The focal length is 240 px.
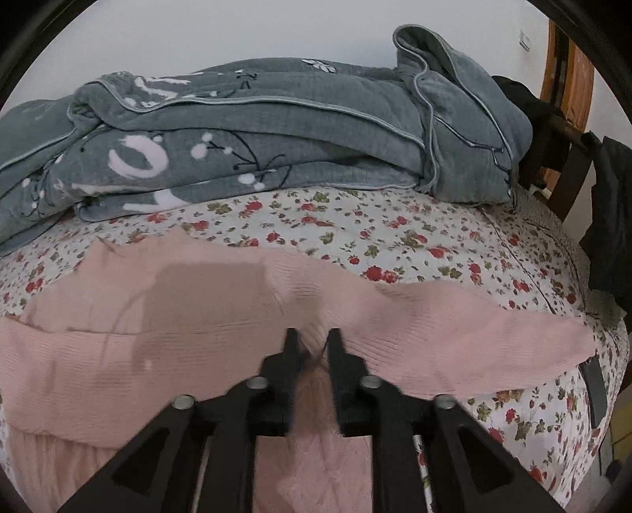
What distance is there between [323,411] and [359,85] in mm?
437

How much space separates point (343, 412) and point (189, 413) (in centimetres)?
5.1

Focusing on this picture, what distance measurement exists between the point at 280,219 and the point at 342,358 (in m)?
0.219

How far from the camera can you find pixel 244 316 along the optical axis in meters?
0.181

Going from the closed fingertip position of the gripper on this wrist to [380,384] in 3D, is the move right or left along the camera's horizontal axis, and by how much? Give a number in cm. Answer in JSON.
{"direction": "right", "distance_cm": 2.4}

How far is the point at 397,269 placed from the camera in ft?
0.784

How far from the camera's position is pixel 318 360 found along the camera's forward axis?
0.503ft

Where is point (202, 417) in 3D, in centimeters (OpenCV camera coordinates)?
(-3.7, 4.7, 6.5)

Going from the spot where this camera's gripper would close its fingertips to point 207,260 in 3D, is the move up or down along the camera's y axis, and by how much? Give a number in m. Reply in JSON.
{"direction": "up", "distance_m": 0.049}

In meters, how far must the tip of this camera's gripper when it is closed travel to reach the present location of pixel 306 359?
0.031

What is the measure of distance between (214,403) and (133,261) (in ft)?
0.714

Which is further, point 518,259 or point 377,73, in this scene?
point 377,73

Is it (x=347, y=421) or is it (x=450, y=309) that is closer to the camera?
(x=347, y=421)

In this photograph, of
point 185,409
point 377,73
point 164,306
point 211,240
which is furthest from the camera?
point 377,73

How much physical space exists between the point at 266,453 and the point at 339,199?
30.7cm

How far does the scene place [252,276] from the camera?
0.696ft

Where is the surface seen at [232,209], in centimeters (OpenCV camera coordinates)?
(-10.3, -8.4, 29.4)

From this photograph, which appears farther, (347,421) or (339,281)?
(339,281)

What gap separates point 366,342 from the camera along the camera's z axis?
0.161 metres

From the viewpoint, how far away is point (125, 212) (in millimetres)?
269

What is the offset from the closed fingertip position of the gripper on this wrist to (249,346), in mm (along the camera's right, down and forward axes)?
(-43, 15, 29)

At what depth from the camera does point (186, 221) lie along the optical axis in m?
0.276

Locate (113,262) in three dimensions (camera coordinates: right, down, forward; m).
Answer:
(-0.219, -0.013, 0.201)

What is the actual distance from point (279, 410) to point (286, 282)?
0.471ft

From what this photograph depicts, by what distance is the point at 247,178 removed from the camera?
0.309m

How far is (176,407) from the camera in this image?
6.2 cm

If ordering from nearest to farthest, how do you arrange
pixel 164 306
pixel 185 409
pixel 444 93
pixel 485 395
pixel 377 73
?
1. pixel 185 409
2. pixel 485 395
3. pixel 164 306
4. pixel 444 93
5. pixel 377 73
